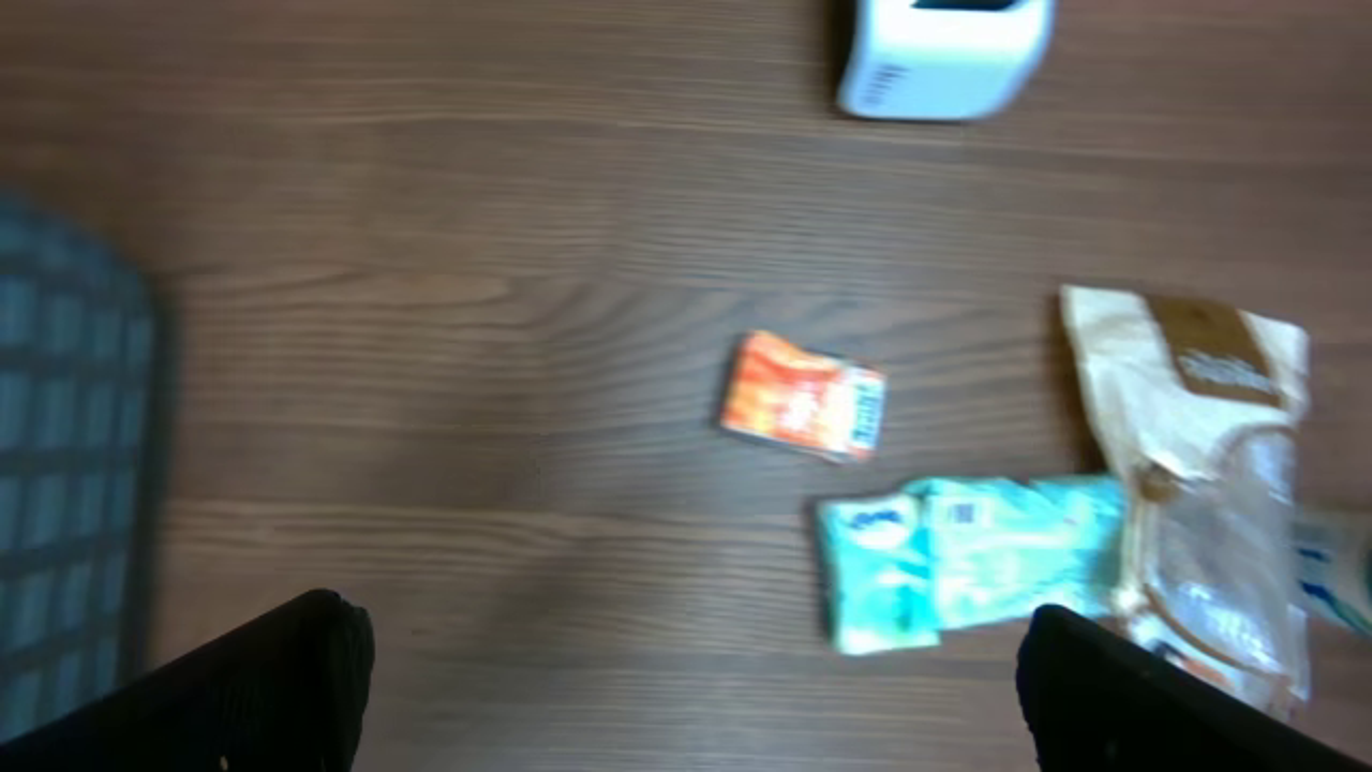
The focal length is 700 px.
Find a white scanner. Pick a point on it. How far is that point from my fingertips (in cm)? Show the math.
Where the fingertips would meet: at (682, 635), depth: about 9.5 cm
White scanner: at (942, 50), depth: about 33.7 cm
Forward = object depth - fingertip depth = 33.7 - 9.5 = 24.2 cm
Right of the fingertips: about 12.4 cm
Down from the fingertips: about -19.9 cm
Straight-line distance = sqrt(forward^2 + right^2 + down^2) = sqrt(24.2^2 + 12.4^2 + (-19.9)^2) = 33.7 cm
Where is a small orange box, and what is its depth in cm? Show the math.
Location: (800, 402)
Edges: (791, 446), (816, 353)
Span in the image = sqrt((816 - 791)^2 + (446 - 353)^2) = 96 px
Real span: about 4.9 cm
Distance = focal length * real span / span in the image = 700 * 4.9 / 96 = 35.7 cm
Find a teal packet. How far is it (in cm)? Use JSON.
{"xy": [976, 560], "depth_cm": 35.7}
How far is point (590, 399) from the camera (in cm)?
37.0
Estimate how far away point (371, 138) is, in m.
0.374
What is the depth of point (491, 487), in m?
0.363
